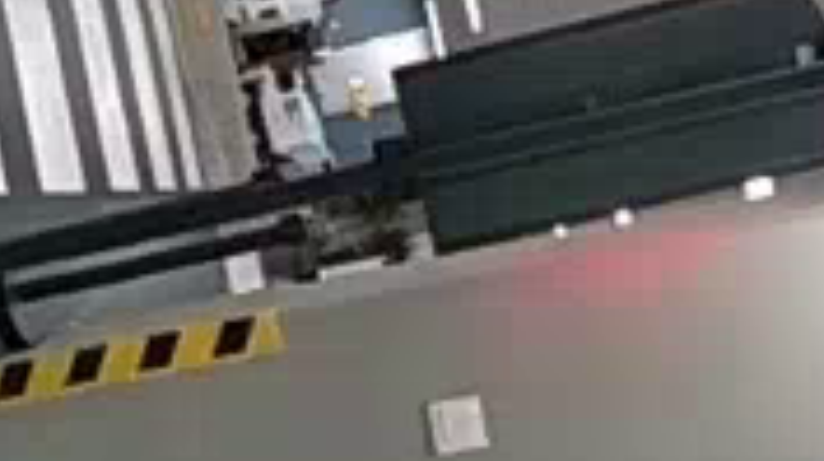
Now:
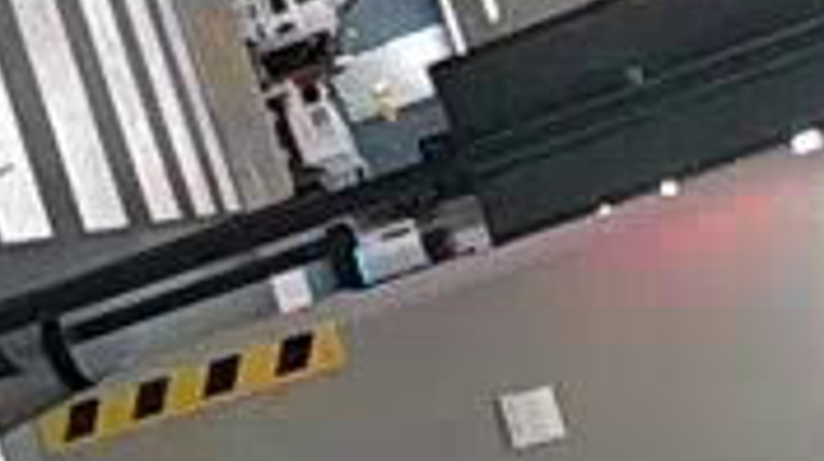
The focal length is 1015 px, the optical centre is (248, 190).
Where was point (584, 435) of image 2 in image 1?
[507, 449]
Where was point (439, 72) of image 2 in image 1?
[403, 77]
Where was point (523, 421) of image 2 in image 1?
[449, 429]
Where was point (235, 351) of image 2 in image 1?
[175, 328]
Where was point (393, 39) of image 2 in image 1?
[375, 37]
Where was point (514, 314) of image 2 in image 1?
[452, 324]
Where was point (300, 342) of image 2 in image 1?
[240, 326]
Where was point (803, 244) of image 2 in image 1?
[739, 288]
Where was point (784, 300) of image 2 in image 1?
[714, 340]
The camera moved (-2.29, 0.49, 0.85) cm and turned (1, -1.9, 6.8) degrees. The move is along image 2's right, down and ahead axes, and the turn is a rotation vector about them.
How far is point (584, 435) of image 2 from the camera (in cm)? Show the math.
In image 1: (507, 449)
Lens distortion: small
With the camera's turn undone = (507, 449) rotated by (-1, 1.9, -6.8) degrees = (575, 435)
Shift in x = 575 - 584 = -9 px, too small to triangulate
Depth ≈ 236.2 cm
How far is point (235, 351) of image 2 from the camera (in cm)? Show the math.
In image 1: (175, 328)
Lens distortion: small
With the camera's turn undone = (175, 328) rotated by (-1, 1.9, -6.8) degrees = (226, 352)
Shift in x = 226 - 235 = -9 px, too small to triangulate
Depth ≈ 253.2 cm
